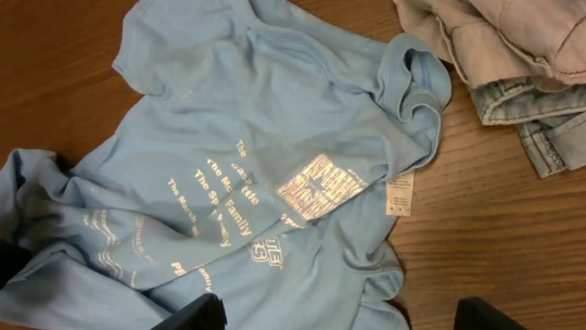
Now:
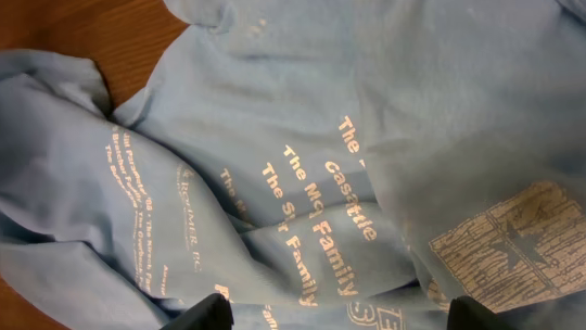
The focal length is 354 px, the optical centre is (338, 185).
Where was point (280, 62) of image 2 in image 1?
[201, 113]
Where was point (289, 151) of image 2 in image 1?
[209, 160]
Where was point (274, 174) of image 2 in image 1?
[202, 175]
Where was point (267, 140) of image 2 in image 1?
[195, 157]
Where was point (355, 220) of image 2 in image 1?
[246, 195]
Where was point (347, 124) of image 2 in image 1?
[241, 143]
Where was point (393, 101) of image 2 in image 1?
[263, 129]
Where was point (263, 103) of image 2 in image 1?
[192, 137]
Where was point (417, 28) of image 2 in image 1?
[271, 91]
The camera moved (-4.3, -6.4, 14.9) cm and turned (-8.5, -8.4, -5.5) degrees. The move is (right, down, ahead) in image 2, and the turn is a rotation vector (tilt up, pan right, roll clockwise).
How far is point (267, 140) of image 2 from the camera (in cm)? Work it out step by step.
Same point in image 1: (195, 157)
Lens distortion: small
Without the rotation = (195, 157) rotated by (8.5, 8.4, 5.5) degrees = (255, 95)
Shift in y = 95 - 140 = -45 px
Pixels from centre = 95 - 185 = -90 px
Depth = (focal length · move down - pixels from centre · move ahead) / shift = (354 · (-6.4) - (-90) · 14.9) / (-45) = (-2265.6 - (-1341)) / (-45) = -924.6 / (-45) = 20.5 cm
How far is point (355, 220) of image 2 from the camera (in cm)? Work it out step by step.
Same point in image 1: (246, 195)
Lens distortion: small
Without the rotation = (246, 195) rotated by (8.5, 8.4, 5.5) degrees = (301, 136)
Shift in y = 136 - 220 = -84 px
Pixels from centre = 136 - 185 = -49 px
Depth = (focal length · move down - pixels from centre · move ahead) / shift = (354 · (-6.4) - (-49) · 14.9) / (-84) = (-2265.6 - (-730.1)) / (-84) = -1535.5 / (-84) = 18.3 cm
